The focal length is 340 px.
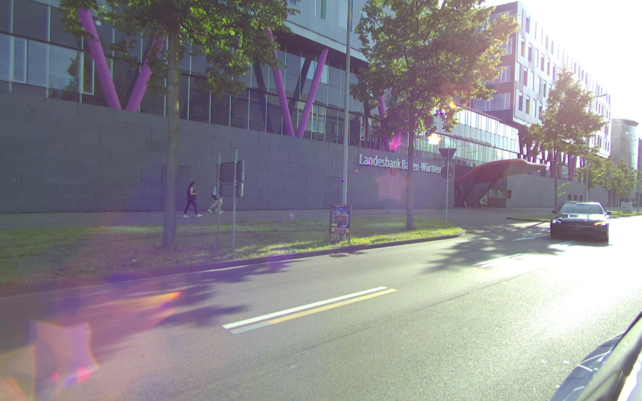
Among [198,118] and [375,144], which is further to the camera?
[375,144]

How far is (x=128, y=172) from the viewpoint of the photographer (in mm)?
16969

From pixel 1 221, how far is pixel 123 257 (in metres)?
8.45

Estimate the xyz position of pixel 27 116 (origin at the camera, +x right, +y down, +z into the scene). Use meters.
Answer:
(-12.58, -3.47, 14.34)

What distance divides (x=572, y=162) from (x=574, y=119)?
2018 inches

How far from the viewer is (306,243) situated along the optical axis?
9.64 m

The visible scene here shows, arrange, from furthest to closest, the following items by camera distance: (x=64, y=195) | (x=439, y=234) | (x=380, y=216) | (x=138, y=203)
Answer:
(x=380, y=216) → (x=138, y=203) → (x=64, y=195) → (x=439, y=234)

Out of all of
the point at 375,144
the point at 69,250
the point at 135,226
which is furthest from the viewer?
the point at 375,144

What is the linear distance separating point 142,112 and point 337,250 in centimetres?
1368

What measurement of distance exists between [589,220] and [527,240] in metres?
2.64

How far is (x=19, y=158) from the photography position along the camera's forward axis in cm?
1425

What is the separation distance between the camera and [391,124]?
1402cm

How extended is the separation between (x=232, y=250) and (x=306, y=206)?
16.3 meters

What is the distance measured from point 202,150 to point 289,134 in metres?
6.39

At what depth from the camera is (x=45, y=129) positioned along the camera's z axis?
14.7 metres

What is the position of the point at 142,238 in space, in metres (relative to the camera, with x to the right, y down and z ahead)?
(-5.13, 1.06, 9.72)

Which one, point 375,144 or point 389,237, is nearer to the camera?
point 389,237

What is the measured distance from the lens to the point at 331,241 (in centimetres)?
1054

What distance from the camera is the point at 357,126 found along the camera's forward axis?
29622mm

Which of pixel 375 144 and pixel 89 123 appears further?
pixel 375 144

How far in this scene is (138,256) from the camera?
23.9 feet

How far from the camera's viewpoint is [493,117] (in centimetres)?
4610

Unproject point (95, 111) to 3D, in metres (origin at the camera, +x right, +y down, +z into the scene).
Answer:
(-10.70, -4.07, 15.94)
